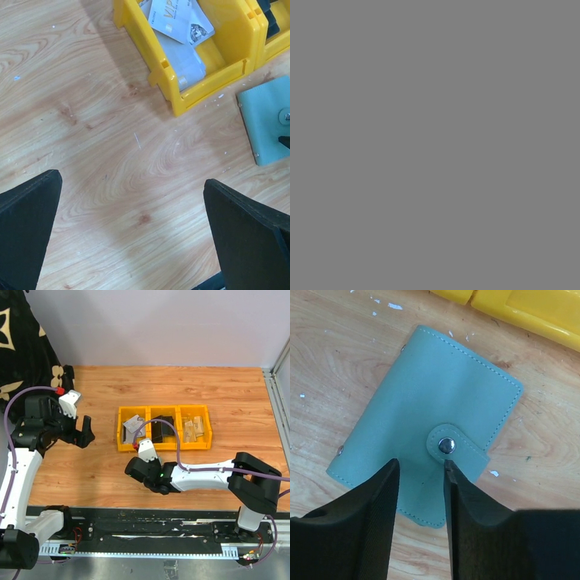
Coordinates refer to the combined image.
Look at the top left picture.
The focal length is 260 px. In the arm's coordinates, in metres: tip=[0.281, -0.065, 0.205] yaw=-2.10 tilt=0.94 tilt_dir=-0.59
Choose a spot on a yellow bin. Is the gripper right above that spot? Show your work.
Yellow bin: at (198, 87)
Where the gripper would land: (115, 171)
Error right in the image ≈ 0.095 m
Error up in the image ≈ 0.102 m
Image right, in the arm's axes = (cos(yaw), sin(yaw)) = (cos(-2.10), sin(-2.10)) = (-0.505, -0.863)
Image up, in the arm's axes = (-sin(yaw), cos(yaw)) = (0.863, -0.505)
Move = error right * image right + error up * image up = 0.095 * (-0.505, -0.863) + 0.102 * (0.863, -0.505) = (0.040, -0.133) m
Target = tip + move = (0.281, -0.065) + (0.040, -0.133) = (0.321, -0.198) m
Distance to move = sqrt(0.040^2 + (-0.133)^2) = 0.139 m
Lined up (within 0.02 m)? 0.139 >= 0.02, so no
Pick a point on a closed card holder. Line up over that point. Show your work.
Closed card holder: at (266, 124)
Where the gripper would land: (115, 171)
Error right in the image ≈ 0.200 m
Error up in the image ≈ 0.066 m
Image right, in the arm's axes = (cos(yaw), sin(yaw)) = (cos(-2.10), sin(-2.10)) = (-0.505, -0.863)
Image up, in the arm's axes = (-sin(yaw), cos(yaw)) = (0.863, -0.505)
Move = error right * image right + error up * image up = 0.200 * (-0.505, -0.863) + 0.066 * (0.863, -0.505) = (-0.044, -0.206) m
Target = tip + move = (0.281, -0.065) + (-0.044, -0.206) = (0.237, -0.271) m
Distance to move = sqrt((-0.044)^2 + (-0.206)^2) = 0.211 m
Lined up already (within 0.02 m)? 0.211 >= 0.02, so no
